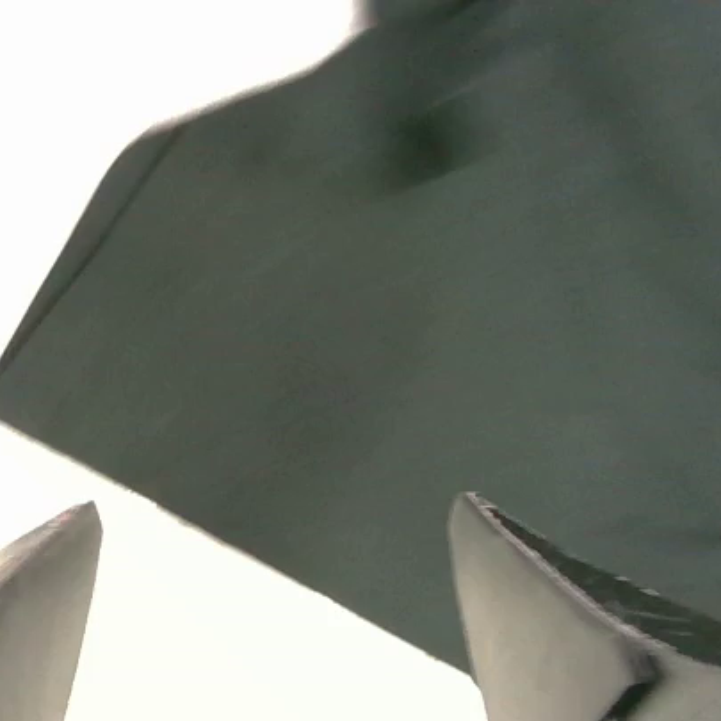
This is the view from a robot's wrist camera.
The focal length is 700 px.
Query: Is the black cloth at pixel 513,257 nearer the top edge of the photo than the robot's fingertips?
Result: yes
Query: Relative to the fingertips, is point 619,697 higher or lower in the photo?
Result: lower
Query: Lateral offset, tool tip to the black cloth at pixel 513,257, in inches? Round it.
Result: right by 4 inches
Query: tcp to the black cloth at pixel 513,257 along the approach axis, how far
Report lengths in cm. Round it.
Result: 16 centimeters
